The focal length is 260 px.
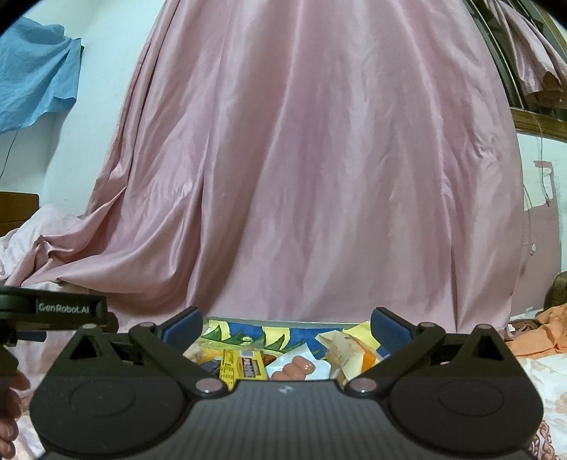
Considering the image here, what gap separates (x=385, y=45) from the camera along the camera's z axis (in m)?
0.45

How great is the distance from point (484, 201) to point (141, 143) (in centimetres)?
78.5

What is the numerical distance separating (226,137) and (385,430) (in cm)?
54.1

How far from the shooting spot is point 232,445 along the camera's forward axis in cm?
3.7

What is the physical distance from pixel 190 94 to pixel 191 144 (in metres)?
0.16

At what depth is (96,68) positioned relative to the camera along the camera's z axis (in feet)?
2.72

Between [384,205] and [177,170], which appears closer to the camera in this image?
[384,205]

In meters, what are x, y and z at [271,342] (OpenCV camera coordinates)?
(-0.029, 0.177, 0.452)

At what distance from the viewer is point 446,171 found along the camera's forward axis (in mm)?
528

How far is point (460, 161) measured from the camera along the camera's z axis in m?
0.49

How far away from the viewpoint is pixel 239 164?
0.53 m

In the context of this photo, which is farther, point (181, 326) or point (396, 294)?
point (396, 294)

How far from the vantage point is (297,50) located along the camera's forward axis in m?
0.57

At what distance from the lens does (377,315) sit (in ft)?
0.39

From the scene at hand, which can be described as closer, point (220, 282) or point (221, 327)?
point (221, 327)

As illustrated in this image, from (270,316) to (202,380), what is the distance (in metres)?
0.52

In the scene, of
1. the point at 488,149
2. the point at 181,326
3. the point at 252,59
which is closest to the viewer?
the point at 181,326

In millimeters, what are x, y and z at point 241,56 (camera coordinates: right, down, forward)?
(-107, -440, 487)

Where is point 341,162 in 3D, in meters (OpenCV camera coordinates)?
(0.106, -0.165, 0.493)

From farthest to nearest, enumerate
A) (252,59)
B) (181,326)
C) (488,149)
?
(252,59), (488,149), (181,326)

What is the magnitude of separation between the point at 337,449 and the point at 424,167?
22.90 inches

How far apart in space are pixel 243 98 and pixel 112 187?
358 mm

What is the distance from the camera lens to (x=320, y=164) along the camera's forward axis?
51.8 centimetres
